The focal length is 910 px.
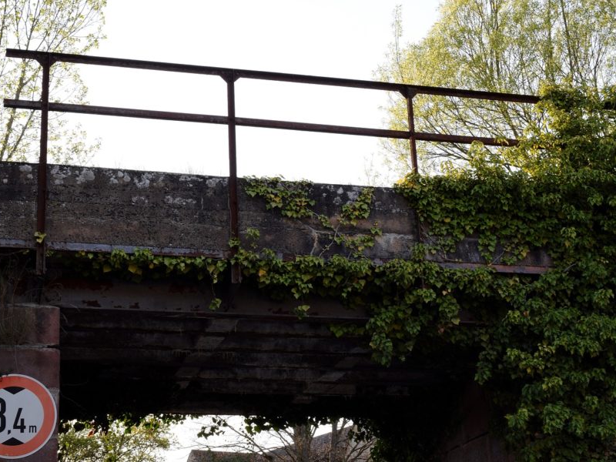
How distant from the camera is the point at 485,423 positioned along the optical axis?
10.9 metres

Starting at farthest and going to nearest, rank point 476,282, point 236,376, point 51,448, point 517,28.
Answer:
point 517,28 → point 236,376 → point 476,282 → point 51,448

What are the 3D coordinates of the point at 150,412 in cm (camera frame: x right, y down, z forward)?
(-203, 234, 1178)

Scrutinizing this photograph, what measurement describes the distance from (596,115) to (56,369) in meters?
6.50

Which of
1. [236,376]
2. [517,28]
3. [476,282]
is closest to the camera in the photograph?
[476,282]

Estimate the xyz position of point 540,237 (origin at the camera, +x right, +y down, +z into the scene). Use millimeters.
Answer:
(2426, 68, 9580)

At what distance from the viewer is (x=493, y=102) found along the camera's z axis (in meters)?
18.2

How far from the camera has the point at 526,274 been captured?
9523mm

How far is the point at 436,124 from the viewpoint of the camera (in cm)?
1839

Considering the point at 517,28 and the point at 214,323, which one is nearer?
the point at 214,323

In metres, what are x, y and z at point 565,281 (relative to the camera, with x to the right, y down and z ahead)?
(2.66, 0.52, 9.46)

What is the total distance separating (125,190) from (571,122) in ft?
16.4

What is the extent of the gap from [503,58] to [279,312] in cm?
1103

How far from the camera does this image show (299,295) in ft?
28.5

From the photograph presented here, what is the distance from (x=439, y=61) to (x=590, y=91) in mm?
8145

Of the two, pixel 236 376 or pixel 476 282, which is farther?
pixel 236 376

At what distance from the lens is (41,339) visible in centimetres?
804

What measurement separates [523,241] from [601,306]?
1.01 metres

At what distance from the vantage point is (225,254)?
852cm

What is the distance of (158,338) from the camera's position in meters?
10.1

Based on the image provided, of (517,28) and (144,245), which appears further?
(517,28)

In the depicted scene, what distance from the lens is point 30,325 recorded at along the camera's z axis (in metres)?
8.04

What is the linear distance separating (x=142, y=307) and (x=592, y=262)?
463 cm
